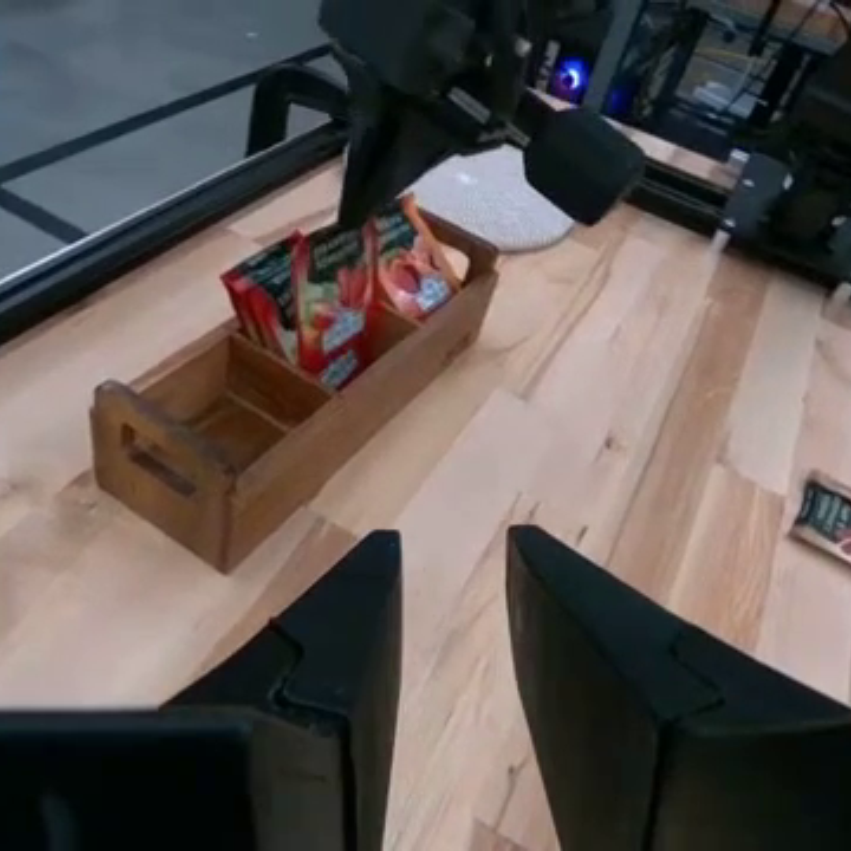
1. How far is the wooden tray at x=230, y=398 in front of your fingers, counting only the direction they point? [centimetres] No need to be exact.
28 cm
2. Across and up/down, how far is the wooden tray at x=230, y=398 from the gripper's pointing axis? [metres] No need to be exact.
Left by 0.09 m / down by 0.06 m
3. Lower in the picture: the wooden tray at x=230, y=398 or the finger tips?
The finger tips
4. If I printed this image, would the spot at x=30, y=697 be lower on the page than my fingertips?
Yes
